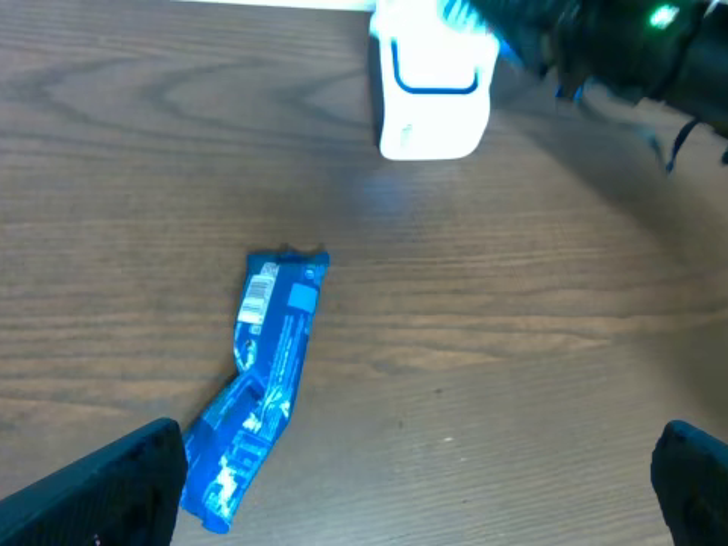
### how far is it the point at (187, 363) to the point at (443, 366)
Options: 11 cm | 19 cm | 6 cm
19 cm

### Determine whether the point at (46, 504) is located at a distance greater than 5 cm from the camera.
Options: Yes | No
Yes

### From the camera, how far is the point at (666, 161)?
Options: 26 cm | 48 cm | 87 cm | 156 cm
48 cm

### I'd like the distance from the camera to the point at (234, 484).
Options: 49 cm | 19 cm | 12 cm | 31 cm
31 cm

